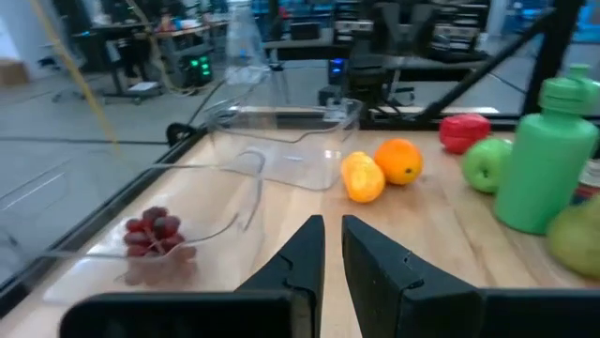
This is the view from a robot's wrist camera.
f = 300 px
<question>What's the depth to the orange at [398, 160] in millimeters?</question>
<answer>Around 449 millimetres.</answer>
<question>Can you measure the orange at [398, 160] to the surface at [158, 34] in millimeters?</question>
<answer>Straight line: 4165 millimetres.</answer>
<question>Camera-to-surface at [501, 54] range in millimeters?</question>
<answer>It's roughly 603 millimetres from the lens.</answer>
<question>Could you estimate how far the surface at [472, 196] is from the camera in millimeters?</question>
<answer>I'd say 447 millimetres.</answer>
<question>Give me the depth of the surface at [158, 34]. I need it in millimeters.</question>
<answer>Close to 3734 millimetres.</answer>
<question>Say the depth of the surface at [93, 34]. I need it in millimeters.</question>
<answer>Looks like 3596 millimetres.</answer>
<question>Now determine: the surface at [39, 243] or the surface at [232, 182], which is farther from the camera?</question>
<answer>That's the surface at [232, 182].</answer>
